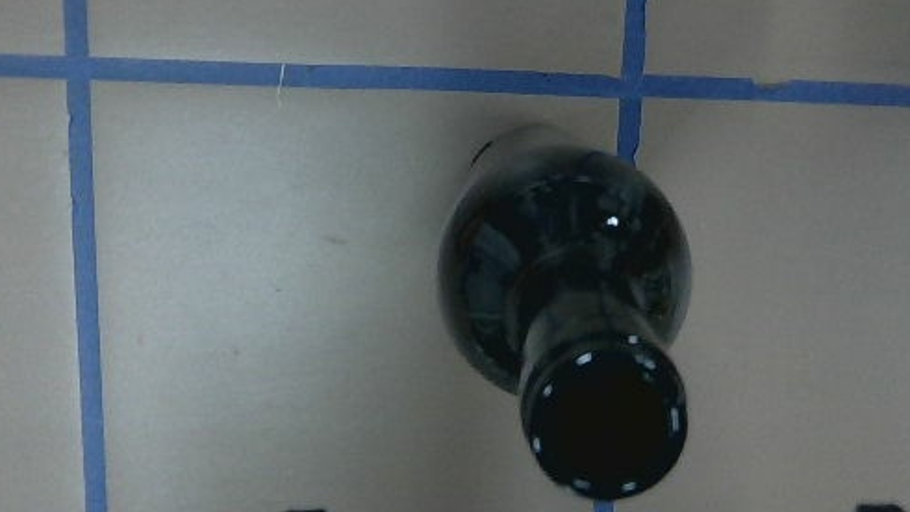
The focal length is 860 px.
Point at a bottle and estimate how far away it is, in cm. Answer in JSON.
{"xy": [564, 256], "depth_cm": 20.8}
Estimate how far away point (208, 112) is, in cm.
37.4
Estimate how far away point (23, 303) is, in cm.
38.6
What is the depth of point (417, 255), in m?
0.388
